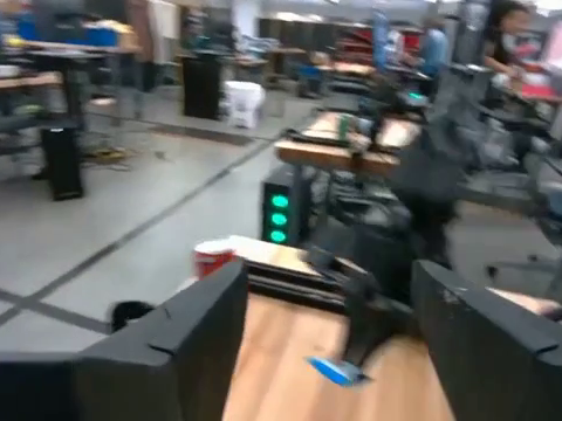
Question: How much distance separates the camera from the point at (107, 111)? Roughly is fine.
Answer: 5.07 metres

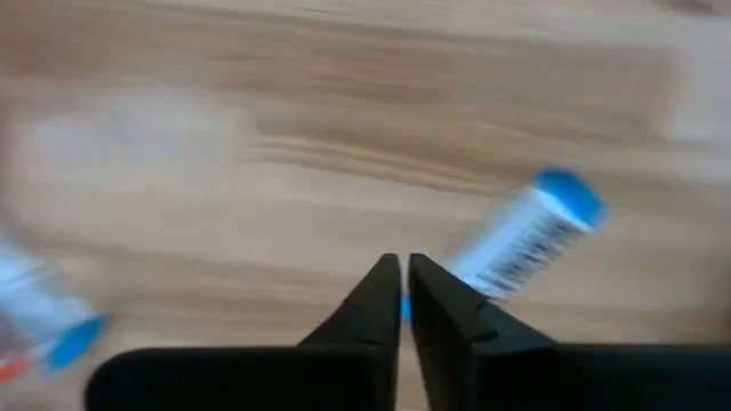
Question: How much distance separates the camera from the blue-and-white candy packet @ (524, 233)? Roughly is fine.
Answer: 0.16 metres

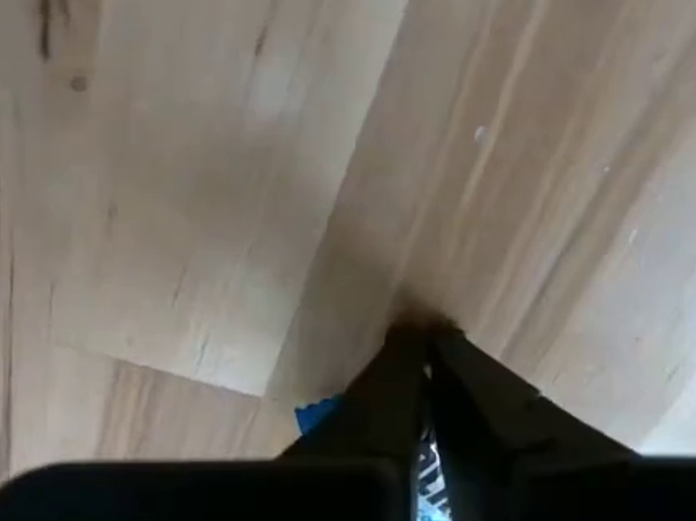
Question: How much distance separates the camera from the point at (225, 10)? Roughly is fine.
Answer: 0.08 metres

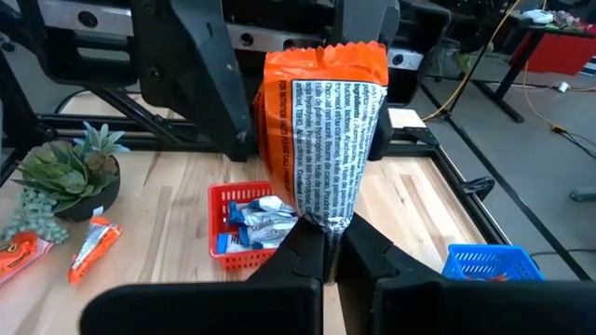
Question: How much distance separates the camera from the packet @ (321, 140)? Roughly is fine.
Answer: 0.08 metres

